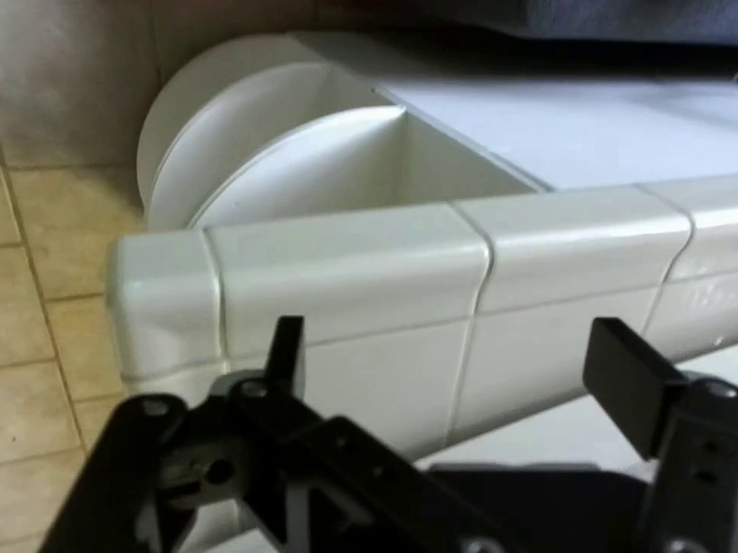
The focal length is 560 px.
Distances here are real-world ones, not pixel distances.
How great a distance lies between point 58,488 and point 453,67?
1.489 m

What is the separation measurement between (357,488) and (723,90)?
938 millimetres

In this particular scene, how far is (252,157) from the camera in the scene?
1.944ft

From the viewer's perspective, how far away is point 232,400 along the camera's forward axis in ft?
0.367

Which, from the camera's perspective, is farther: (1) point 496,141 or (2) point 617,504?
(1) point 496,141

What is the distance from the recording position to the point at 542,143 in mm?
553

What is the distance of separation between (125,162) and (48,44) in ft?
0.810

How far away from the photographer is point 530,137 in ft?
1.873

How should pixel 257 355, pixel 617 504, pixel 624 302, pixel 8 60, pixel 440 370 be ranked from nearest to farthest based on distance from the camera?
1. pixel 617 504
2. pixel 257 355
3. pixel 440 370
4. pixel 624 302
5. pixel 8 60

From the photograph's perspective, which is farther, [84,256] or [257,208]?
[84,256]

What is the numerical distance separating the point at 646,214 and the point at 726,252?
86 millimetres

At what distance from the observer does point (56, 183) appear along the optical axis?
1.111 m

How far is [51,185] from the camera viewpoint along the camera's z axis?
43.69 inches

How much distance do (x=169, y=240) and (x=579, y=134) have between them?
17.83 inches

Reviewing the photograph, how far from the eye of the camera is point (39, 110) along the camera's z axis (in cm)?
103.4

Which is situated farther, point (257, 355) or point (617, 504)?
point (257, 355)

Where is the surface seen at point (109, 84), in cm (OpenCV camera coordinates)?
(-49.5, -36.6, 105.3)

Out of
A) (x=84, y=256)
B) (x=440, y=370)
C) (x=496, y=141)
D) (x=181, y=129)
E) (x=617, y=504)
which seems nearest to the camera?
(x=617, y=504)

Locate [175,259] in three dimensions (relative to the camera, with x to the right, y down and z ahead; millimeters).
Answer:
(-96, -8, 276)

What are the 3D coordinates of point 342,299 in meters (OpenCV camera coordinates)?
(-0.015, 0.012, 0.304)

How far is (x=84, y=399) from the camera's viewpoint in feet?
4.581

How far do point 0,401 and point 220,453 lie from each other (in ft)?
4.944

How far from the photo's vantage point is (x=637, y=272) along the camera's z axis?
1.275 feet
